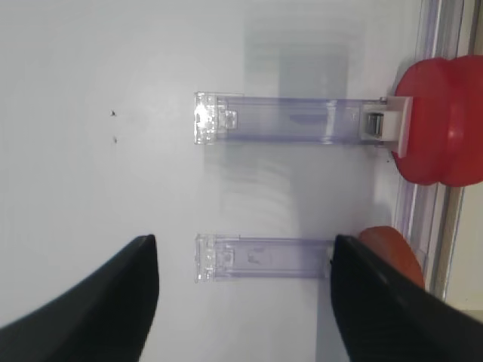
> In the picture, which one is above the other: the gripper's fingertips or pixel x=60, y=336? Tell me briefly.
The gripper's fingertips appear above pixel x=60, y=336 in the picture.
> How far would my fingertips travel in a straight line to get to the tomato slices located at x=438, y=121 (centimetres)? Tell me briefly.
About 15.4 centimeters straight-line.
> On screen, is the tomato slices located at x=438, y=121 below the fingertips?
No.
